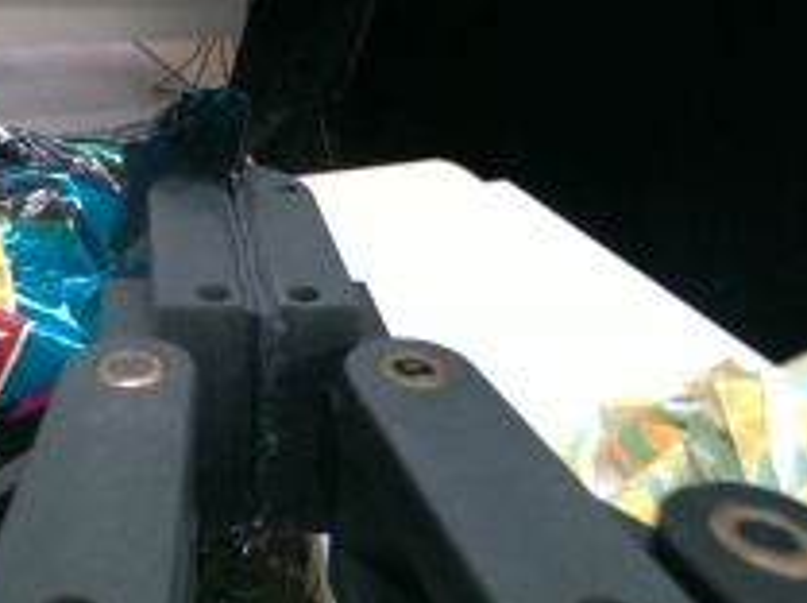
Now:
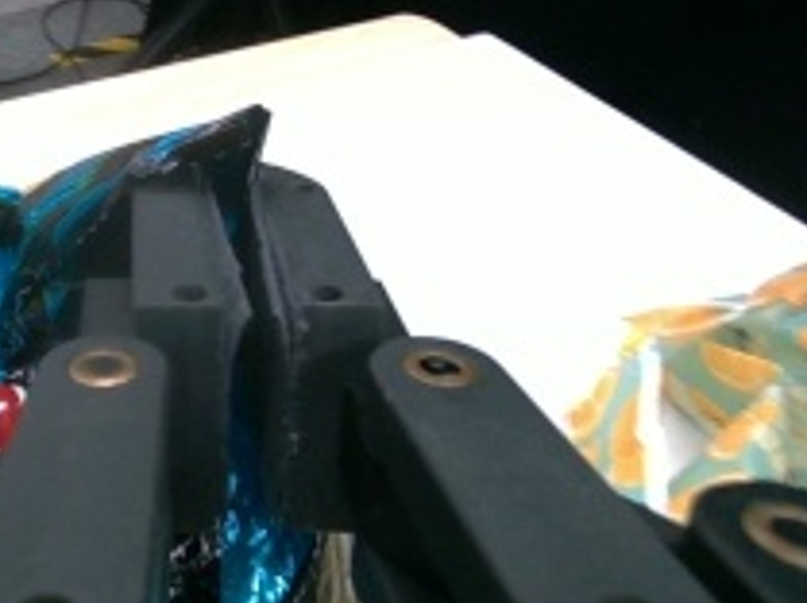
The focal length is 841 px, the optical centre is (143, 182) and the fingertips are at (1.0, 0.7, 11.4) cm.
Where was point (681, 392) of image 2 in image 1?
[618, 451]
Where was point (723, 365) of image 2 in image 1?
[653, 434]
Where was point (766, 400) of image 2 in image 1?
[671, 451]
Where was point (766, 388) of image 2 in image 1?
[674, 444]
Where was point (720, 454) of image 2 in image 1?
[634, 486]
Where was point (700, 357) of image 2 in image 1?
[639, 429]
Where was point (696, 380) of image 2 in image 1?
[627, 440]
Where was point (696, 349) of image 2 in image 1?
[637, 425]
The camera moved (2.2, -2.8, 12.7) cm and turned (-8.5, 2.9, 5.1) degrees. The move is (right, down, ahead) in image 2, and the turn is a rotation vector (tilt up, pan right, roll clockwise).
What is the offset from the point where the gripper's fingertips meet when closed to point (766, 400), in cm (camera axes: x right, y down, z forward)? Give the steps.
In image 1: (671, 451)
Lens distortion: small
Without the rotation = (671, 451) rotated by (8.5, -2.9, -5.1) degrees = (613, 270)
Shift in x = 613 - 766 = -153 px
Pixels from centre = 613 - 143 = 470 px
Depth = (focal length · move right - pixels from centre · move ahead) / shift = (841 · 2.2 - 470 · 12.7) / (-153) = (1850.2 - 5969) / (-153) = -4118.8 / (-153) = 26.9 cm
Right of the camera ≈ 20.2 cm
Down from the camera ≈ 7.0 cm
Offset = (right, down, depth) - fingertips = (20.2, 7.0, 26.9) - (1.0, 0.7, 11.4) = (19.2, 6.3, 15.5) cm
Between the fingers? no
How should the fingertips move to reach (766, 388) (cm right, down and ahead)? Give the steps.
In image 1: (674, 444)
Lens distortion: small
Without the rotation = (674, 444) rotated by (8.5, -2.9, -5.1) degrees = (616, 264)
Shift in x = 616 - 766 = -150 px
Pixels from centre = 616 - 143 = 473 px
Depth = (focal length · move right - pixels from centre · move ahead) / shift = (841 · 2.2 - 473 · 12.7) / (-150) = (1850.2 - 6007.1) / (-150) = -4156.9 / (-150) = 27.7 cm
Right of the camera ≈ 20.8 cm
Down from the camera ≈ 6.9 cm
Offset = (right, down, depth) - fingertips = (20.8, 6.9, 27.7) - (1.0, 0.7, 11.4) = (19.8, 6.2, 16.3) cm
Between the fingers? no
